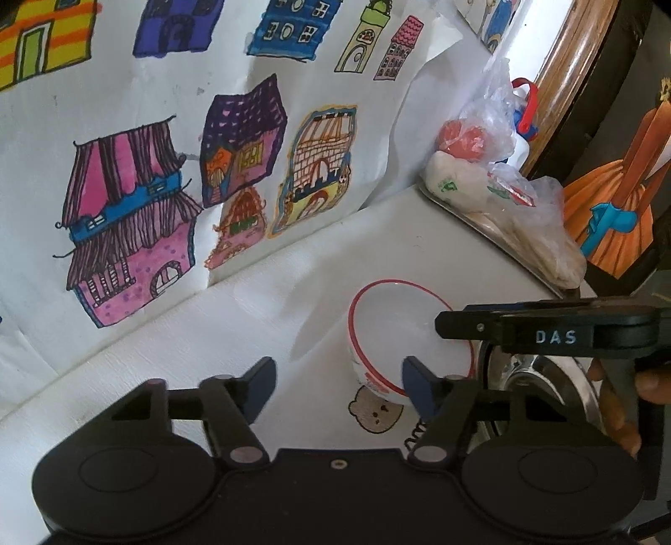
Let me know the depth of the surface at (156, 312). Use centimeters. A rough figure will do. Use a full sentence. From the viewpoint of this photo, the surface at (156, 312) is 17cm away.
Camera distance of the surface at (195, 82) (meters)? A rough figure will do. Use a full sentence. In this image, the depth of the surface at (195, 82) is roughly 0.10m.
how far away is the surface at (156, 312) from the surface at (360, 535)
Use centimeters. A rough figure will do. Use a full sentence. A straight line from the surface at (360, 535) to the surface at (156, 312) would be 18cm long.
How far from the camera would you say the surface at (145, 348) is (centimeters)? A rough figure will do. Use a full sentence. The surface at (145, 348) lies at roughly 16cm from the camera.
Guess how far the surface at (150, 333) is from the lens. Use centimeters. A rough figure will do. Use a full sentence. From the lens, the surface at (150, 333) is about 17cm away.
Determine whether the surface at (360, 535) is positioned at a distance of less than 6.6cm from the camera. Yes
